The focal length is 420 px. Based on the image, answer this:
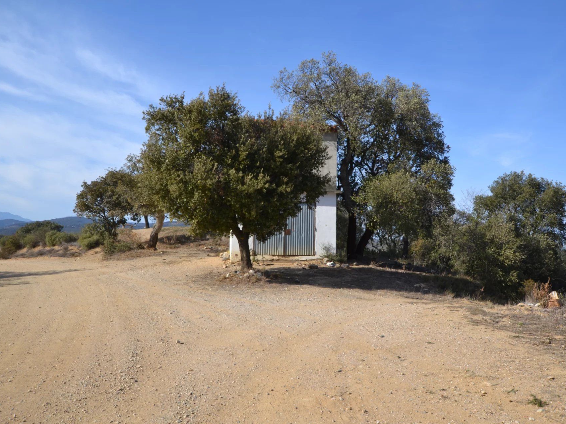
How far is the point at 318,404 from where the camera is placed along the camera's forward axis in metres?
4.99

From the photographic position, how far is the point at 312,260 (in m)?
19.1

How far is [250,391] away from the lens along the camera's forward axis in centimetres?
537

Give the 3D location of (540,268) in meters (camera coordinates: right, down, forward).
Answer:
(11.93, 2.63, 19.13)

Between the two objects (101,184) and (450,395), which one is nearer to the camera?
(450,395)

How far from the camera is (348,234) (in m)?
21.7

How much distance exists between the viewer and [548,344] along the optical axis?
688 centimetres

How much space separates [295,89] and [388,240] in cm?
1069

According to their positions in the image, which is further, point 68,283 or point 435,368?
point 68,283

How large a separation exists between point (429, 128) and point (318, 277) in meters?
10.3

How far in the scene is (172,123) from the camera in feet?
46.5

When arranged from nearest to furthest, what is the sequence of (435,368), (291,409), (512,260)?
(291,409) < (435,368) < (512,260)

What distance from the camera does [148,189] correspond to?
16.2m

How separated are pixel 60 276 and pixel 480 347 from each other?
13.7 metres

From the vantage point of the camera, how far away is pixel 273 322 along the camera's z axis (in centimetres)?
881

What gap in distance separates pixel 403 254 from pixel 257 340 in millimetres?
20253

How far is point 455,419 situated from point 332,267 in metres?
13.0

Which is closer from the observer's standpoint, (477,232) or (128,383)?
(128,383)

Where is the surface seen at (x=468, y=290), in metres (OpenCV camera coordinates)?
(7.27, 3.09, 16.29)

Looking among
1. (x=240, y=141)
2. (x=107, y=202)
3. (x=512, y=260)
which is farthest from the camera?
(x=107, y=202)

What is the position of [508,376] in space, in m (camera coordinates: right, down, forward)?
(3.04, 2.22, 5.57)

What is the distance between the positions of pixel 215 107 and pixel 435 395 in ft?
35.8

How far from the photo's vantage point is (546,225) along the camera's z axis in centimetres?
2198
